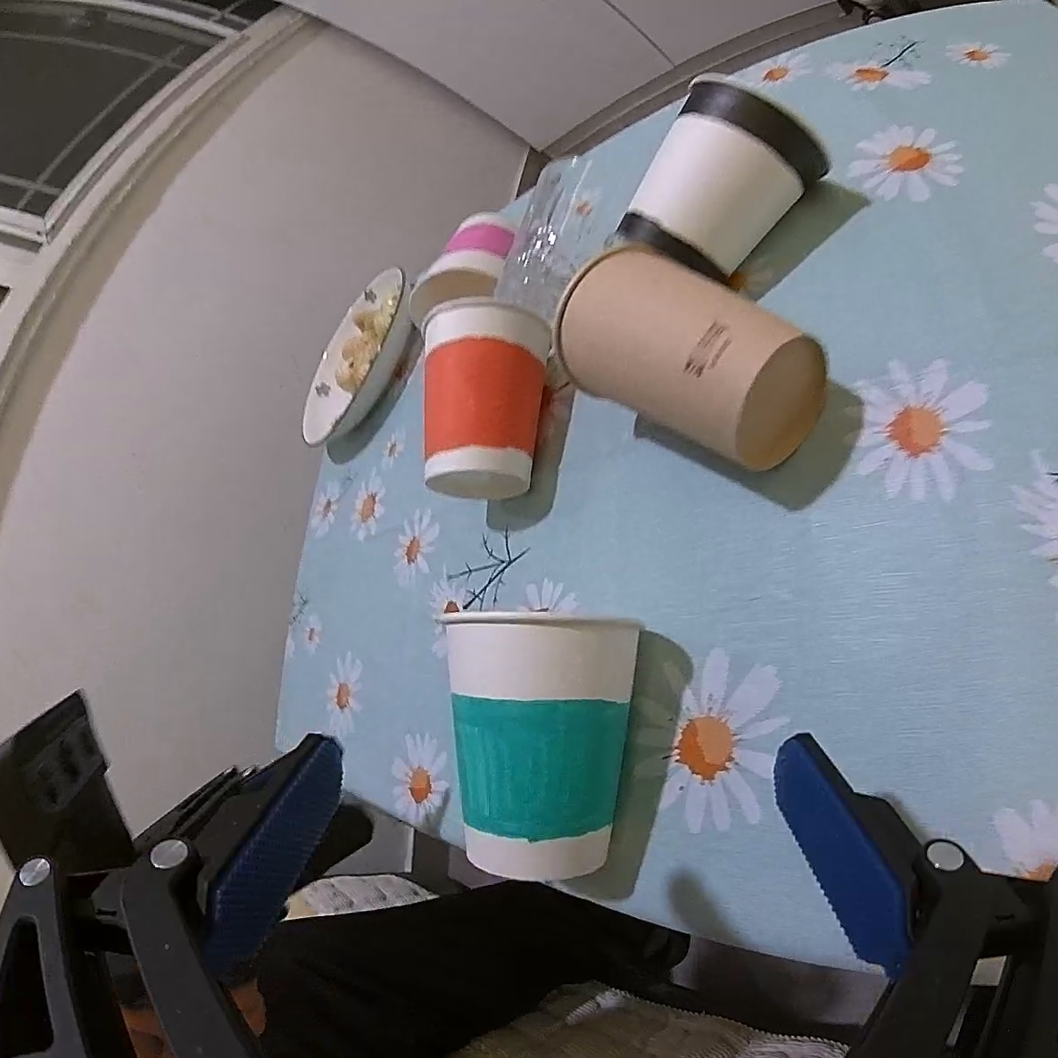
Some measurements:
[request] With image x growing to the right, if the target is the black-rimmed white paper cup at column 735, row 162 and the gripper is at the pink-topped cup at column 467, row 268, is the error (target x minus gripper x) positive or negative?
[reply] positive
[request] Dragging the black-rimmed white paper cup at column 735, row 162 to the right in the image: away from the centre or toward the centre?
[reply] away from the centre
